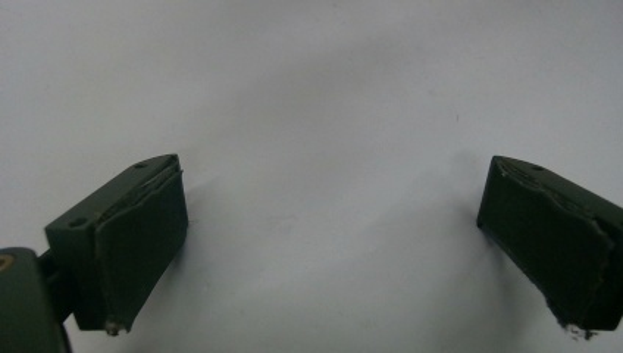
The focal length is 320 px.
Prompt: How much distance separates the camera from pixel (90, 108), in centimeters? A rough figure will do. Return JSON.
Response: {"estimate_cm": 12}

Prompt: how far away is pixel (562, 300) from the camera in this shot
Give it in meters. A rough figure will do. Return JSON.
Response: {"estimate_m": 0.06}

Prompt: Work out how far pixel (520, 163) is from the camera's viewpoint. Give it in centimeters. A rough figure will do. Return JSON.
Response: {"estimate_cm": 8}

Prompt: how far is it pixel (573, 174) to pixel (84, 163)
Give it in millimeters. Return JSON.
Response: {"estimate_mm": 169}

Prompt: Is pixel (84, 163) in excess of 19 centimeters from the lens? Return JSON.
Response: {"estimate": false}

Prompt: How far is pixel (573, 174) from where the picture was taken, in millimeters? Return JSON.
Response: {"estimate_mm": 111}

